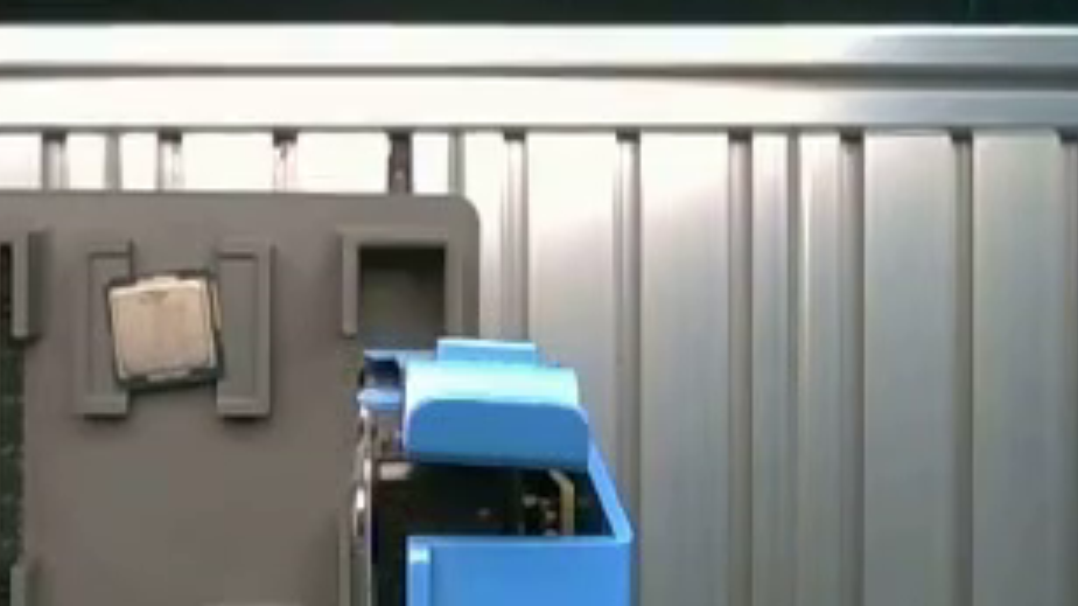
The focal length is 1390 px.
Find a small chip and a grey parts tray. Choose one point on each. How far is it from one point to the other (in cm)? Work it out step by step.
Small chip: at (162, 317), depth ≈ 46.0 cm
Grey parts tray: at (106, 373), depth ≈ 46.3 cm
Offset in the image plane ≈ 2.7 cm
Depth offset = 46.3 - 46.0 = 0.3 cm
Total distance = √(offset in the image plane² + depth offset²) = √(2.7² + 0.3²) = 2.7 cm
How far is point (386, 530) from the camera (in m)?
0.124
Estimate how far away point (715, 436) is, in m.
0.488
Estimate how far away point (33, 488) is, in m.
0.471
